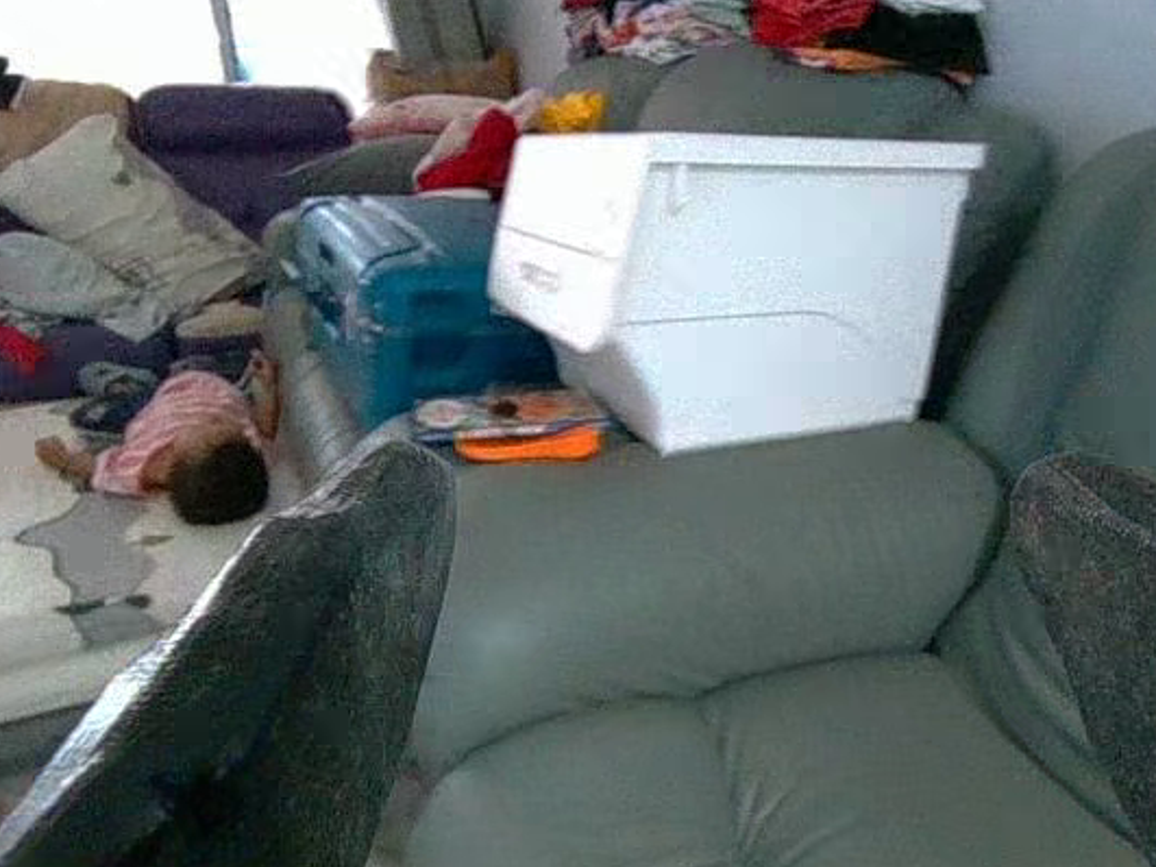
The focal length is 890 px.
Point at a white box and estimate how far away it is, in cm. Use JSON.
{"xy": [728, 279], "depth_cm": 78.1}
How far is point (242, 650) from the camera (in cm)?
6.2
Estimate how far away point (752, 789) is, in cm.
66.0
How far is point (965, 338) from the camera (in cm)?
96.2
